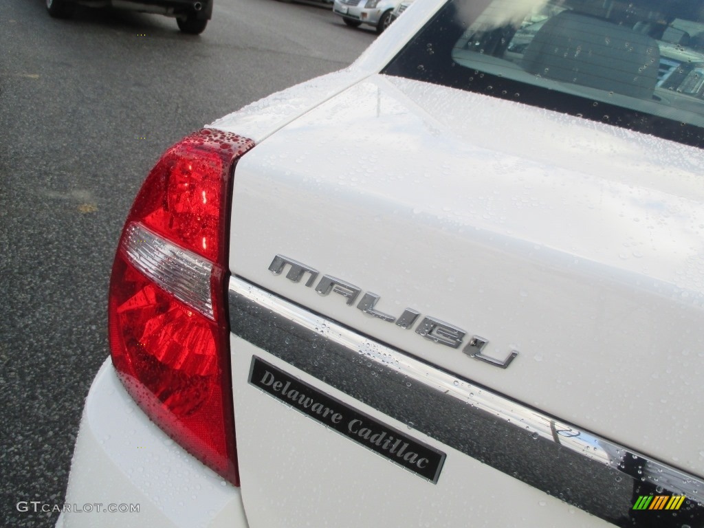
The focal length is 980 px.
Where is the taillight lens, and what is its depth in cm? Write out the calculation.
Position in the image: (179, 298)
Opposite edges: (181, 140), (187, 449)
Apparent size = sqrt((187 - 181)^2 + (449 - 140)^2) = 309 px
Actual size ≈ 25.9 cm
Distance = focal length * actual size / apparent size = 980 * 25.9 / 309 = 82.1 cm
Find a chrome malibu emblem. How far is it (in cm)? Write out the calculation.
Position in the image: (404, 320)
Opposite edges: (271, 261), (509, 362)
Apparent size = sqrt((509 - 271)^2 + (362 - 261)^2) = 259 px
Actual size ≈ 19.1 cm
Distance = focal length * actual size / apparent size = 980 * 19.1 / 259 = 72.3 cm
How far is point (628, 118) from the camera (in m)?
0.99
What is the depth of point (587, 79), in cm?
106.3
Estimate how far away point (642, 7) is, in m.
1.11
